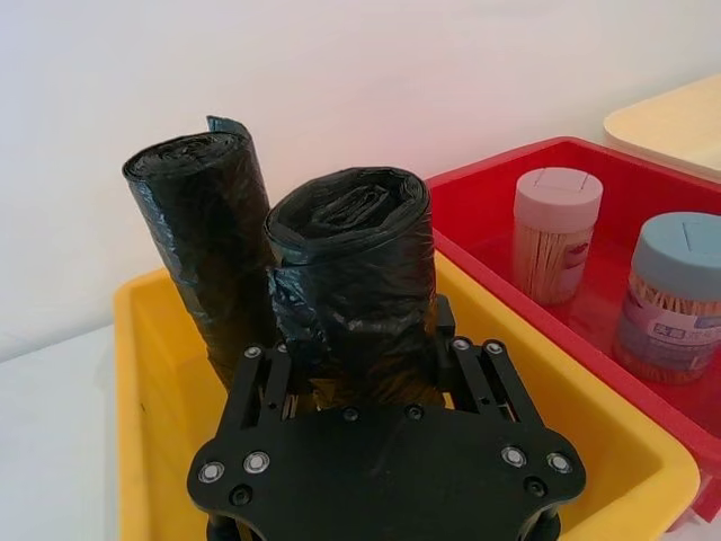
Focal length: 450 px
Estimate the real-world distance between the surface at [506, 233] and the surface at [231, 273]. Answer in inches. Roughly is fine.
Answer:
12
Estimate the camera's range to the garbage bag at [350, 259]. Answer in inches. Roughly is fine.
Answer:
5
The surface at [128, 120] and the garbage bag at [350, 259]: distance, in inches? Roughly is fine.
Answer:
10
Compute the norm of the vector from the surface at [193, 165] to the surface at [130, 298]. Answer in inches. Roughly is fine.
Answer:
7
The surface at [506, 233] or the surface at [303, 434]: which one is farther away from the camera?
Answer:
surface at [506, 233]
How far does the surface at [231, 273] lie from the point of view of this shot, in inches? Roughly is fine.
Answer:
7
Which one is more in the foreground, the surface at [557, 188] or the surface at [193, 165]?
Answer:
surface at [193, 165]
